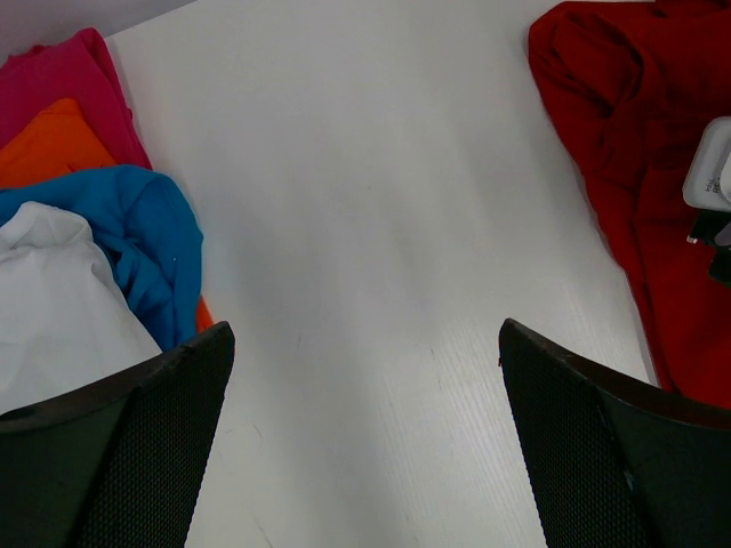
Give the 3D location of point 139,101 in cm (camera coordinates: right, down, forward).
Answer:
(-21.5, -16.5, 41.4)

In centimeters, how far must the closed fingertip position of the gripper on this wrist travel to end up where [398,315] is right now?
23.9

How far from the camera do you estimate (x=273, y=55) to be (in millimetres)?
406

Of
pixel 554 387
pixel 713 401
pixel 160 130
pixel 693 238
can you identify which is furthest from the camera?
pixel 160 130

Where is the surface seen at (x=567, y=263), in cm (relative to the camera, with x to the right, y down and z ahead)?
(16.7, -1.2, 37.7)

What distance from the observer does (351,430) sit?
38.6 cm

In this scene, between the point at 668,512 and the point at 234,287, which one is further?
the point at 234,287

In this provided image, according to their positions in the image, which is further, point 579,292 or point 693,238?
point 579,292

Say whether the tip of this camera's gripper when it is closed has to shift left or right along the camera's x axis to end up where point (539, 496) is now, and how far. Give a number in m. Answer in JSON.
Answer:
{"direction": "right", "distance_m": 0.046}

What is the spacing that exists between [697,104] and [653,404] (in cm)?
39.2

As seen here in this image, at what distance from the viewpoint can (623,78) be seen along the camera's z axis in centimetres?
36.7

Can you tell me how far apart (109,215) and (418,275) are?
25.6 cm

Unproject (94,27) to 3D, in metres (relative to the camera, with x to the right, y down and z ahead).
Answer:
(-0.262, -0.238, 0.421)

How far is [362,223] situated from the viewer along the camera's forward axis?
0.393 meters

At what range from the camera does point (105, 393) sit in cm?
8.8

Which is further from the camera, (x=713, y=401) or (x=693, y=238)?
(x=713, y=401)

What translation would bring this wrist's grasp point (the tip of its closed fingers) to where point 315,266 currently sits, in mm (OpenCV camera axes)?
(-45, -27, 245)

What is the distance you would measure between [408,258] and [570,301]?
0.142 metres

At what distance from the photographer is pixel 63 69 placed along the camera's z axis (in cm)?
37.5

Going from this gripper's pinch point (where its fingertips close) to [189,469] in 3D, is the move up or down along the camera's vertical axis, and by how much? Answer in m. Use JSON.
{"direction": "down", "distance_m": 0.032}

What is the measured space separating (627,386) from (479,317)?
0.294m

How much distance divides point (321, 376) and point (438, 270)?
13.7 centimetres

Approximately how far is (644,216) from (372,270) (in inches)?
9.07

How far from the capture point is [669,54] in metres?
0.360

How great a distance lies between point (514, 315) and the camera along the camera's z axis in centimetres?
37.8

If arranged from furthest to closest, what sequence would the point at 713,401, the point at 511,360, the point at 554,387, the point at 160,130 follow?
1. the point at 160,130
2. the point at 713,401
3. the point at 511,360
4. the point at 554,387

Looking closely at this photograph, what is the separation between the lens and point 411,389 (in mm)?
383
